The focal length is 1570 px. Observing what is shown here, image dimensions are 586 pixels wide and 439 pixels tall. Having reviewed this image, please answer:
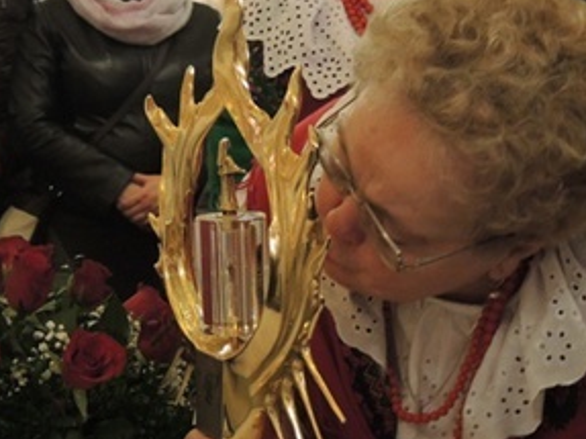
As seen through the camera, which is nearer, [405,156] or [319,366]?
[405,156]

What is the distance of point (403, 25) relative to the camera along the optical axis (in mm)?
1356

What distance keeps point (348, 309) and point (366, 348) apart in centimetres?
4

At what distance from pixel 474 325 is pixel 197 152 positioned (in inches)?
15.0

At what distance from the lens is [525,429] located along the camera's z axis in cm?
145

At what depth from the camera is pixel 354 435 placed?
1551mm

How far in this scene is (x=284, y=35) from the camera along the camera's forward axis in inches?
93.1

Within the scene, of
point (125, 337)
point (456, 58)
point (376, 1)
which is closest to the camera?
point (456, 58)

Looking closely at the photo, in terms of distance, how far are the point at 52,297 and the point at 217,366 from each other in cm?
34

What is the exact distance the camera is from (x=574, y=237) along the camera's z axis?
147cm

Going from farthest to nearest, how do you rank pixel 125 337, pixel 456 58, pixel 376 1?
pixel 376 1 > pixel 125 337 > pixel 456 58

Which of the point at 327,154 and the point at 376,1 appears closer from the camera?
the point at 327,154

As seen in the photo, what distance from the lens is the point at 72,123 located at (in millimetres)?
3448

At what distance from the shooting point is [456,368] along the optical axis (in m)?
1.52

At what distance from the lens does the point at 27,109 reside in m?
3.39

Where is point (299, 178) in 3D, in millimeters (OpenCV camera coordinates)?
(5, -32, 1228)

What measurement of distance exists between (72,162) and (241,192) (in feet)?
6.84

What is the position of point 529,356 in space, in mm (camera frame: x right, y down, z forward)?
(216, 125, 1435)

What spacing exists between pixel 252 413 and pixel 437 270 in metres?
0.23

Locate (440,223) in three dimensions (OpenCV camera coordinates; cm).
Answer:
(13, 0, 135)

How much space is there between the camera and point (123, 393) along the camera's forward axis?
4.92ft

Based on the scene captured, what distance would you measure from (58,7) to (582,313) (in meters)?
2.21
